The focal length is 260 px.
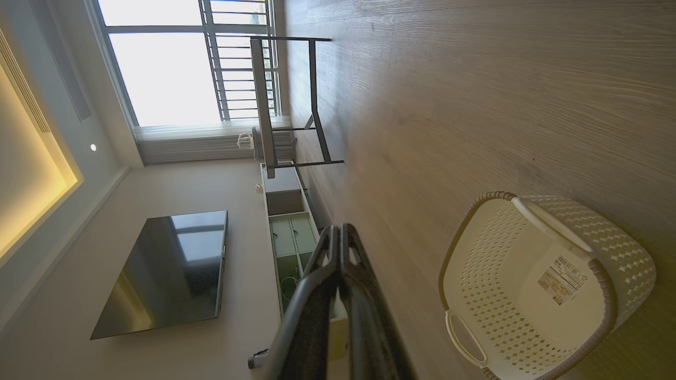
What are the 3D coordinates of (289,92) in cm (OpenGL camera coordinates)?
(-65.8, 135.1, -366.4)

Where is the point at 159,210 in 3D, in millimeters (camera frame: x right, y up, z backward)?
(-1824, -229, -2682)

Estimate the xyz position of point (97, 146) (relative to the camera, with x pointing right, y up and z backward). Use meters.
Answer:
(-2.827, 0.503, -3.016)

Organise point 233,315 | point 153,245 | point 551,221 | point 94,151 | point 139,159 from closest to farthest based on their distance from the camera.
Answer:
point 551,221 → point 233,315 → point 153,245 → point 94,151 → point 139,159

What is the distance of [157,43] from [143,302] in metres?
3.12

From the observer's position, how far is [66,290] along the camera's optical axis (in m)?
1.82

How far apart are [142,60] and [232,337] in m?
3.50

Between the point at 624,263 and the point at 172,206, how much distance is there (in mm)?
3246

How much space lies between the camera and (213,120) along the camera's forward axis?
3.78 meters

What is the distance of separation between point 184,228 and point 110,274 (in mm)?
606

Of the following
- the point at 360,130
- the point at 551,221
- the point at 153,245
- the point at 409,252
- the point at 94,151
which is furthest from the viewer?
the point at 94,151

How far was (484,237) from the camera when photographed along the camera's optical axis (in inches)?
17.19

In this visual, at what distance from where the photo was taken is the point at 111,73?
3.05m

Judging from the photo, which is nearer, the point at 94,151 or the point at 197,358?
the point at 197,358

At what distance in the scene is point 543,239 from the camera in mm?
439

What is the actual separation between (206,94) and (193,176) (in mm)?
1178

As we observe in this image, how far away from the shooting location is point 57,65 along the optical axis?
2.50 meters

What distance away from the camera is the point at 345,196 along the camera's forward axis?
5.588ft

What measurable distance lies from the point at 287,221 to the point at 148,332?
111.5 cm

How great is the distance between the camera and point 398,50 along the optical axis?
909mm

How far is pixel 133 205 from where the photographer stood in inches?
107.95

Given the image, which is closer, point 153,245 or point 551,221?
point 551,221

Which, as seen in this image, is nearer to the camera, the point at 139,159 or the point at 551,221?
the point at 551,221
